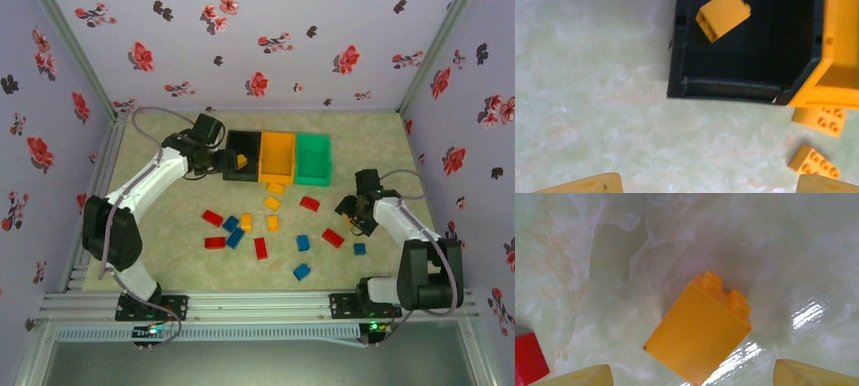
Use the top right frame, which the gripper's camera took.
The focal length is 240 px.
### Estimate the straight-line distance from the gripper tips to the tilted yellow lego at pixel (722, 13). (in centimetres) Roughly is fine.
16

